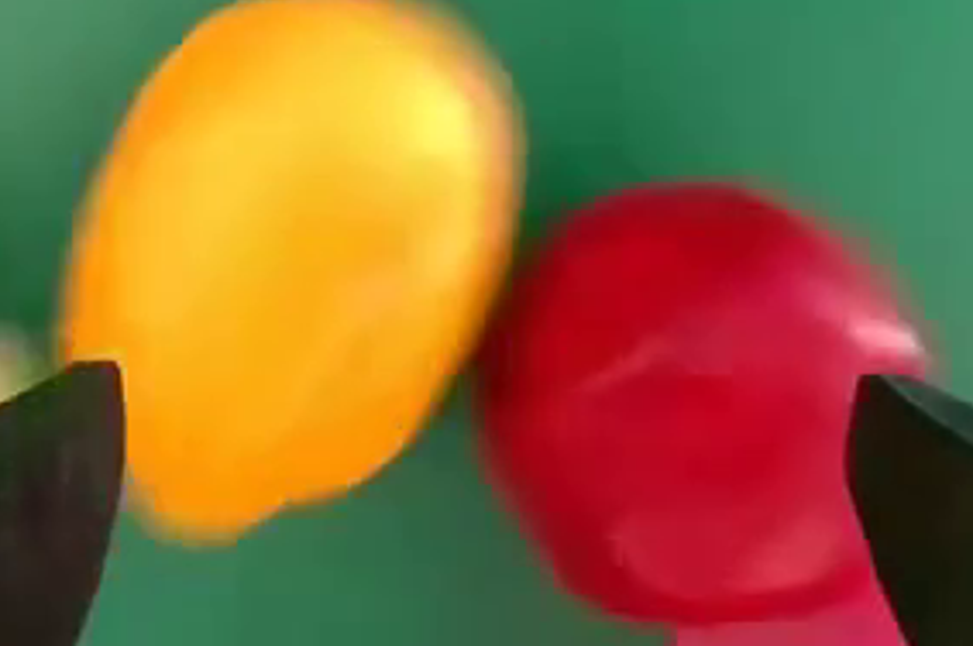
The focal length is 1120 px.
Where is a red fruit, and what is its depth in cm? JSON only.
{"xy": [696, 328], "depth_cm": 16.0}
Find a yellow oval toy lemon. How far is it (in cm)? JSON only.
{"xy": [297, 225], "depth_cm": 14.0}
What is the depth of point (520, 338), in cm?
17.2
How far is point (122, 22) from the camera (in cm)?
18.2
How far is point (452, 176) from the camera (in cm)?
14.6
